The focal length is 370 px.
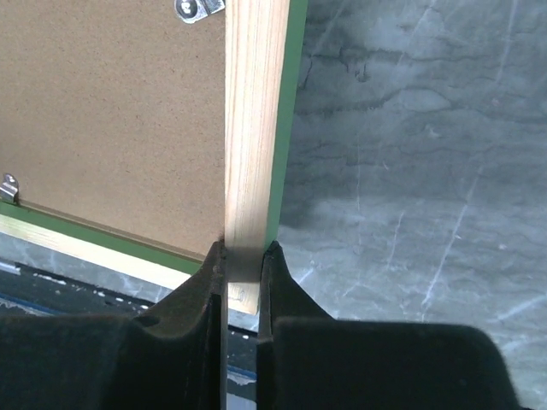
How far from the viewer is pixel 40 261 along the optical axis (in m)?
0.288

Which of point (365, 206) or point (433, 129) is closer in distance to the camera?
point (433, 129)

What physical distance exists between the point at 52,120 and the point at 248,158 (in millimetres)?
99

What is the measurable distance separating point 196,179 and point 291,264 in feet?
0.275

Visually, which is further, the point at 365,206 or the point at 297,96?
the point at 365,206

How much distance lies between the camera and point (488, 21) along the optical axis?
10.6 cm

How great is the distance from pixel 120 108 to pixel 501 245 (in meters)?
0.164

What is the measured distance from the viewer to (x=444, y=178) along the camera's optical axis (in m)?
0.144

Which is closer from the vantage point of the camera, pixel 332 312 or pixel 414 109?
pixel 414 109

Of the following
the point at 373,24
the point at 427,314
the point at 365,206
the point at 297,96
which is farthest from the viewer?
the point at 427,314

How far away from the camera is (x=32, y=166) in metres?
0.167

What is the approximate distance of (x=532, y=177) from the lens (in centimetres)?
13.4

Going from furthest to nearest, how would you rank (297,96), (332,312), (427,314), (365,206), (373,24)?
1. (332,312)
2. (427,314)
3. (365,206)
4. (297,96)
5. (373,24)

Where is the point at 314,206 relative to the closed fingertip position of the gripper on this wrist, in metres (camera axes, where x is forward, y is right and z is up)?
(0.022, 0.028, 0.017)

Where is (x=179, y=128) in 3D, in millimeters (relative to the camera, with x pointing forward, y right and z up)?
(135, -35, 28)

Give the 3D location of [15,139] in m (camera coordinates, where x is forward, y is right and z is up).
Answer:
(0.163, -0.117, 0.030)

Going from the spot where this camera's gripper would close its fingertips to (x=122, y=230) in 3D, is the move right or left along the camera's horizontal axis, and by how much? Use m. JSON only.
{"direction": "left", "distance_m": 0.060}

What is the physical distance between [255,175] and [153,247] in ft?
0.263

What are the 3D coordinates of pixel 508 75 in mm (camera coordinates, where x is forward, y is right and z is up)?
(114, 72, 40)

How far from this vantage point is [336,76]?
12.8cm

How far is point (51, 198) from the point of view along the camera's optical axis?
17.2cm

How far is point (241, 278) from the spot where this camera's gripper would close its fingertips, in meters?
0.048

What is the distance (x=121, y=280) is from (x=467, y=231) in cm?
22.8

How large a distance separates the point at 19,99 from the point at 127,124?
55 mm

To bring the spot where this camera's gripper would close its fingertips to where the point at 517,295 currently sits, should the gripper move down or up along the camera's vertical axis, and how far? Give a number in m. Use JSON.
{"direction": "down", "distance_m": 0.024}

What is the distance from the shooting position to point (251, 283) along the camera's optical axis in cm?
9.9

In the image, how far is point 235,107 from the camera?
10.0 cm
